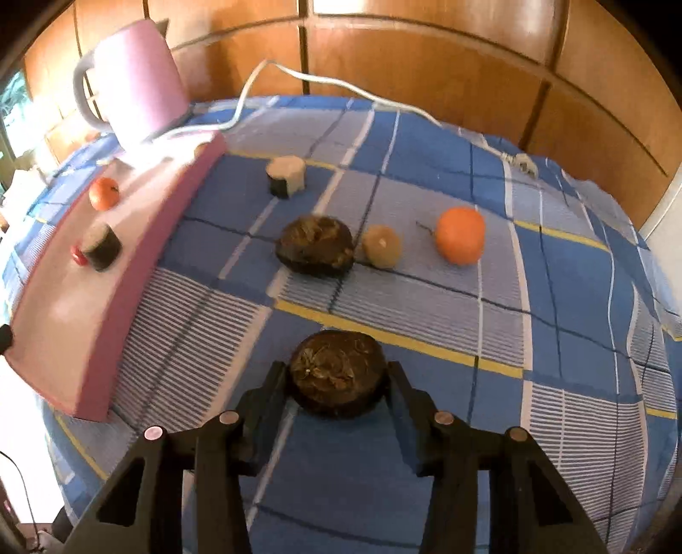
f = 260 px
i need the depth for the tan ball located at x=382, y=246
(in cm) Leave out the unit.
15.5
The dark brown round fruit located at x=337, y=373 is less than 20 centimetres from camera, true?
Yes
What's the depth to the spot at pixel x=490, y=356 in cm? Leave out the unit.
13.7
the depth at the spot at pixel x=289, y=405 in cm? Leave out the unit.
12.1
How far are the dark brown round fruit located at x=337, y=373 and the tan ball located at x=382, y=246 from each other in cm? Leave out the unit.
8.6
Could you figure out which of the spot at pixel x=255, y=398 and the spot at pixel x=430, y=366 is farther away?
spot at pixel x=430, y=366
